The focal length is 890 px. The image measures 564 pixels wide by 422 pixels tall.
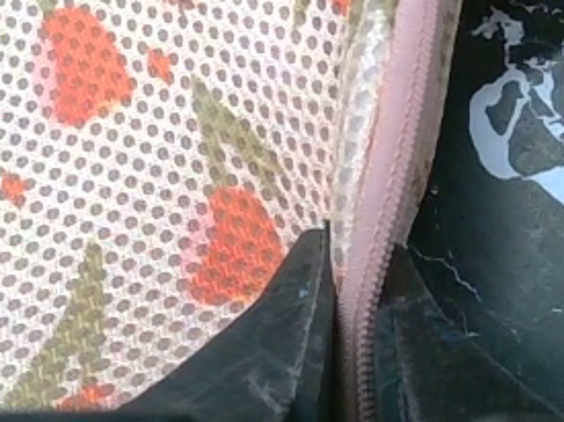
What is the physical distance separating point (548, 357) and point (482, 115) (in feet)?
0.162

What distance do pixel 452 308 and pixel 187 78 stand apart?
0.068 metres

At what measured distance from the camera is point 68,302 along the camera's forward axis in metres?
0.159

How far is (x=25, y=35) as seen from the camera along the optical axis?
0.169 metres

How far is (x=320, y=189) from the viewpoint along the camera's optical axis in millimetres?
153

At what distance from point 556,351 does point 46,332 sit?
0.306 ft

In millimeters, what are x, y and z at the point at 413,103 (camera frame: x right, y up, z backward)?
(20, 16, -133)

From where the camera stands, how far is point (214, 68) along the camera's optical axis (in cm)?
16.0

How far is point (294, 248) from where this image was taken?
14.3 centimetres

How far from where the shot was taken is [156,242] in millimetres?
158

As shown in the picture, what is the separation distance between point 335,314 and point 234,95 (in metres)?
0.051

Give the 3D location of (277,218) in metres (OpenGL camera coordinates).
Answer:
(0.000, -0.001, -0.155)

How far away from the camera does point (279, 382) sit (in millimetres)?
89

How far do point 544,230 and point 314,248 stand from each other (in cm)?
5.4

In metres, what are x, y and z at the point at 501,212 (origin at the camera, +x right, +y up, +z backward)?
(0.044, 0.000, -0.173)

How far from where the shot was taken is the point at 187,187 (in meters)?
0.158

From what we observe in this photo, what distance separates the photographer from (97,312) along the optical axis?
0.518 ft

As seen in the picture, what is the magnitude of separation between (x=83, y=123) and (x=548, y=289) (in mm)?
93
